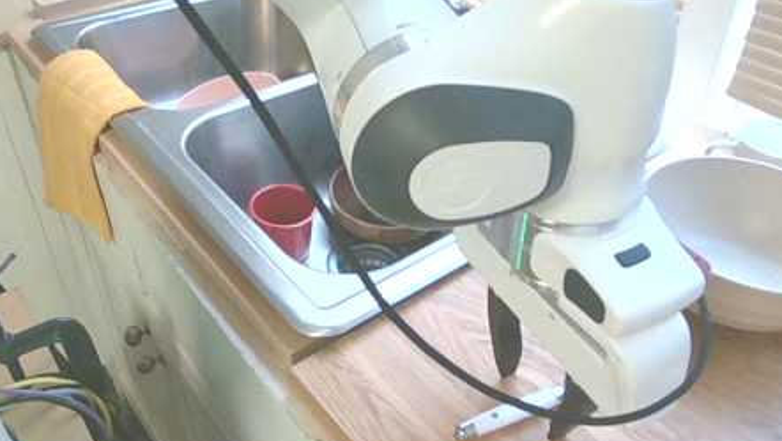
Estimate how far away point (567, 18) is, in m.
0.32
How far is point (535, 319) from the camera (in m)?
0.47
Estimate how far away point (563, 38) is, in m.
0.32
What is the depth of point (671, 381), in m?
0.39
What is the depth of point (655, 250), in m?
0.39
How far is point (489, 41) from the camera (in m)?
0.33
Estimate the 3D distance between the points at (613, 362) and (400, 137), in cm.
18.9
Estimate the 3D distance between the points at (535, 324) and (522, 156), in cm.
18.1
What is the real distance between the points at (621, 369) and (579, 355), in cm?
4.8
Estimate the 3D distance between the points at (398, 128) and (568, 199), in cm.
11.4
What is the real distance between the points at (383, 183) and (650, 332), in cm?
17.4
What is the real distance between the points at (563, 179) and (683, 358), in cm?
13.2
